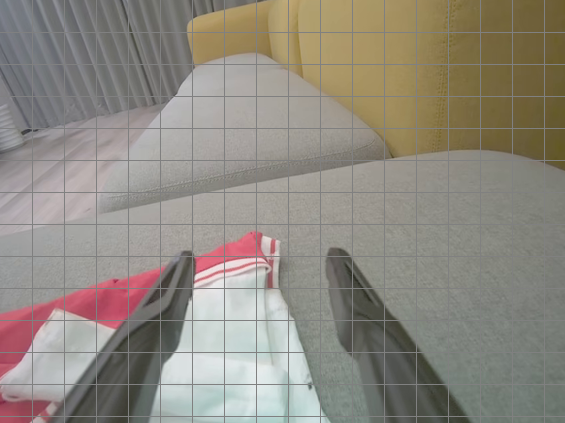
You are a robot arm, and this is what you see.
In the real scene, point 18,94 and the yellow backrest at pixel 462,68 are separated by 417.0 cm, point to point.
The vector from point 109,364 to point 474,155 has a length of 46.1 cm.
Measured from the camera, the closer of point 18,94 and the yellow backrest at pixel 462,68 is the yellow backrest at pixel 462,68.
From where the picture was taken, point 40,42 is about 305.5 cm away.
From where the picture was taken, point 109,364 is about 6.2 cm away.
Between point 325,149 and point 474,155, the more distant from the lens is point 325,149.
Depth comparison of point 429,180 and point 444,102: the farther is point 444,102.
